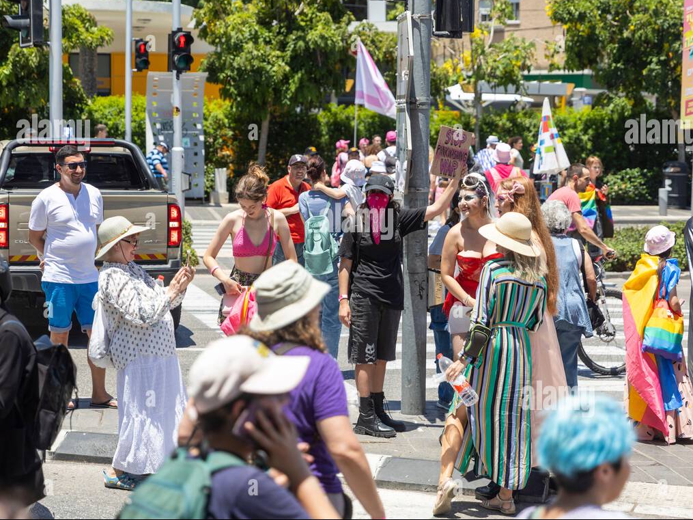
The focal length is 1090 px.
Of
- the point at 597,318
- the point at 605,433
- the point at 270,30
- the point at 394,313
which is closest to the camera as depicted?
the point at 605,433

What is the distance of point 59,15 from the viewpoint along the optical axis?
17707mm

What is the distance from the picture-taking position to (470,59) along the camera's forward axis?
1266 inches

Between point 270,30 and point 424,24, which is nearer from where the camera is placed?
point 424,24

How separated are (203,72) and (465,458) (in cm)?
2540

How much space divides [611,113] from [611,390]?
2317 centimetres

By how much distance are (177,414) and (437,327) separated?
10.5ft

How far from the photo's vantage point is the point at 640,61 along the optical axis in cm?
3032

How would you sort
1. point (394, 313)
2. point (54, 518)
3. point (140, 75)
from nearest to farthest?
point (54, 518) < point (394, 313) < point (140, 75)

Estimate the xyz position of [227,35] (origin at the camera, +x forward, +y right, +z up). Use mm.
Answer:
(28776, -3161, 5925)

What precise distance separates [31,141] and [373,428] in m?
5.42

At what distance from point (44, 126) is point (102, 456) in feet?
70.6

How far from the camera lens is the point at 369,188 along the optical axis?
771 centimetres

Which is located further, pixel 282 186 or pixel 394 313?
pixel 282 186

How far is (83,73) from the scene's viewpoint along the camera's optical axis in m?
38.6

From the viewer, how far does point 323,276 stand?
953 centimetres

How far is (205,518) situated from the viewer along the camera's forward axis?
2890 millimetres

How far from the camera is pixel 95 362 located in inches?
254

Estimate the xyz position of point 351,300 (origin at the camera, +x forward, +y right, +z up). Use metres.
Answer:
(7.92, 0.04, -0.29)

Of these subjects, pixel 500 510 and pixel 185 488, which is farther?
pixel 500 510

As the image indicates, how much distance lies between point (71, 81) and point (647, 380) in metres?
23.2

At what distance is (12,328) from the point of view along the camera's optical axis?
14.9ft

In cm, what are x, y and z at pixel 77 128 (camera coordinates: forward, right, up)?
(2875, -710, 346)
